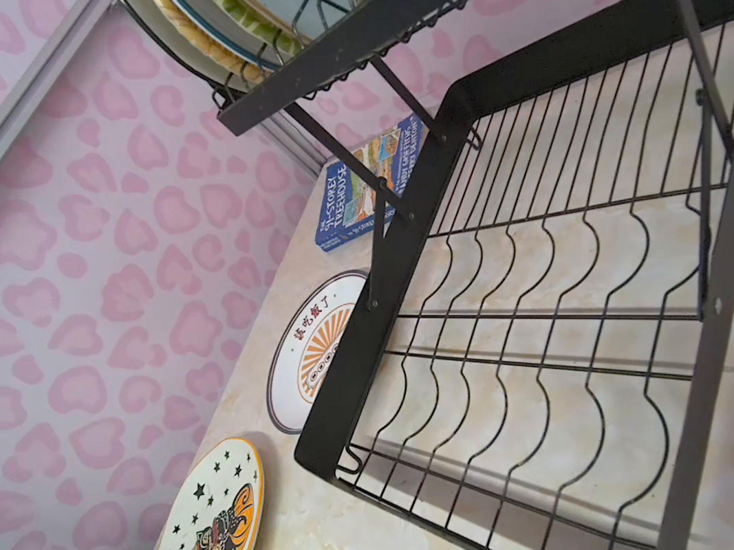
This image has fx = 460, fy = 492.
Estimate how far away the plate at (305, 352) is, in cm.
55.3
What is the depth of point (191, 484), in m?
0.627
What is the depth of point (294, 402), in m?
0.573
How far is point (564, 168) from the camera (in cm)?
43.2
